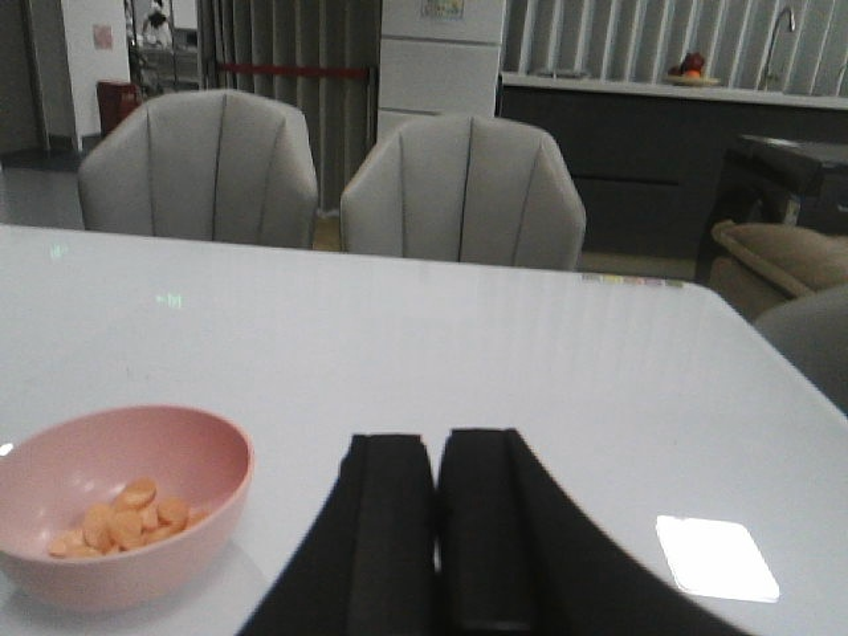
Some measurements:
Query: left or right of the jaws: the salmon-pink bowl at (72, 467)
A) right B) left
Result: B)
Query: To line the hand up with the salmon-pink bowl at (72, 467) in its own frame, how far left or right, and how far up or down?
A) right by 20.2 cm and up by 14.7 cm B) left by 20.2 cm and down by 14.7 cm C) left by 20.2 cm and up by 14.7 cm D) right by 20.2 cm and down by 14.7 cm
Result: B)
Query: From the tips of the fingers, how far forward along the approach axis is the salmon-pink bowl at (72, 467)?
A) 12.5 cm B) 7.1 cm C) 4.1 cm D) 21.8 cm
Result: D)
